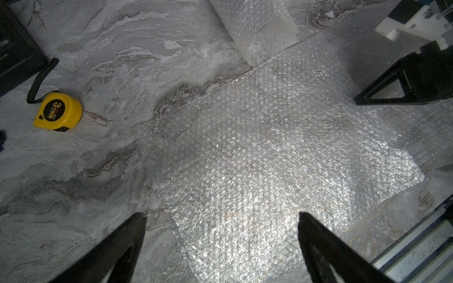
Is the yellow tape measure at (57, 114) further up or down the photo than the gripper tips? up
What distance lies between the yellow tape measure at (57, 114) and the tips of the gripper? 32.2cm
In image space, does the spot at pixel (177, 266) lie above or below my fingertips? below
